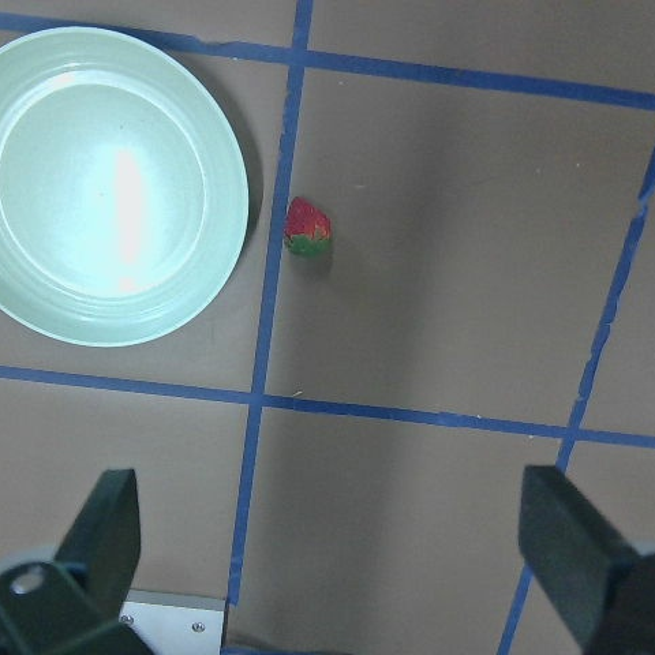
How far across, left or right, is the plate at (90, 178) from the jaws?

Left: 14.2 centimeters.

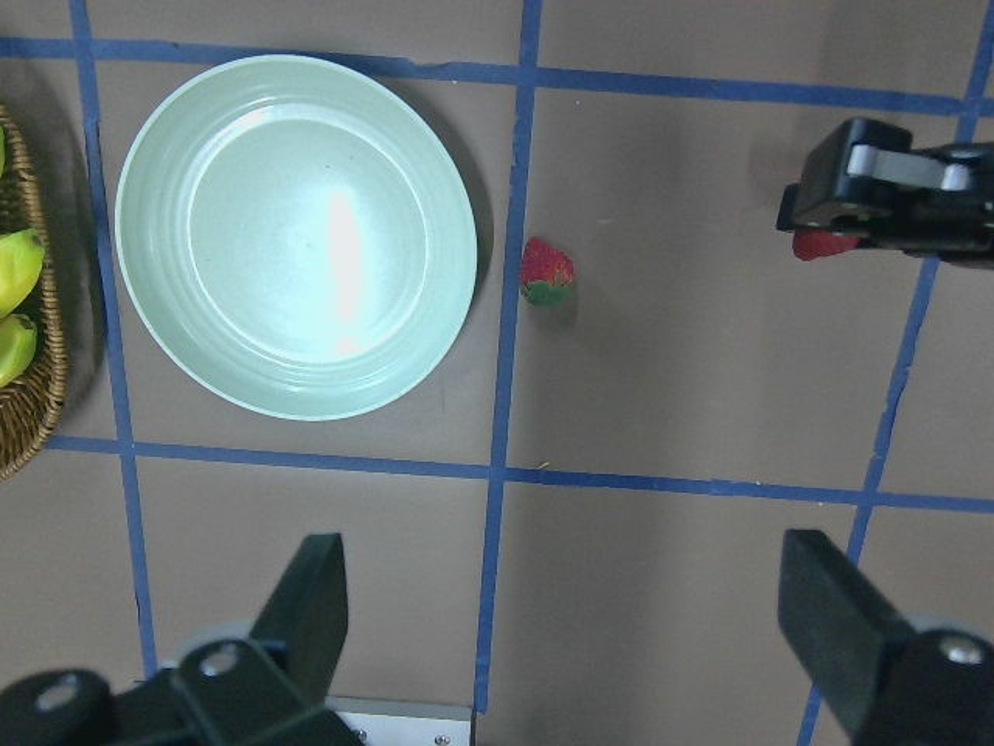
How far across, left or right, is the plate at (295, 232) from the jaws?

Left: 13.8 centimeters.

